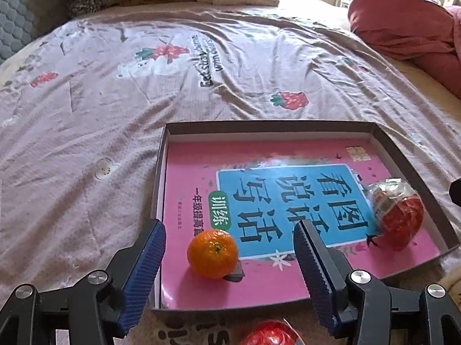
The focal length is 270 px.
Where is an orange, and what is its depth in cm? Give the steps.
Pixel: (212, 253)
Opposite edges: (188, 263), (238, 252)
Apparent span = √((238 − 188)² + (263 − 252)²) = 51 px
Physical span ≈ 4.0 cm
Distance = focal length × physical span ÷ apparent span = 270 × 4.0 ÷ 51 = 21.2 cm
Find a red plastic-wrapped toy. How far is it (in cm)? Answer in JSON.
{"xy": [397, 207], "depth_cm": 21.9}
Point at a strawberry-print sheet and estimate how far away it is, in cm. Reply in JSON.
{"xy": [84, 127], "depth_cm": 34.1}
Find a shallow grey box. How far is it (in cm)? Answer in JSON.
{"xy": [410, 174], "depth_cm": 28.9}
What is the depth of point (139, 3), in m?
1.005
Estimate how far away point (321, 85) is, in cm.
49.3
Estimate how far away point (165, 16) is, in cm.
74.9
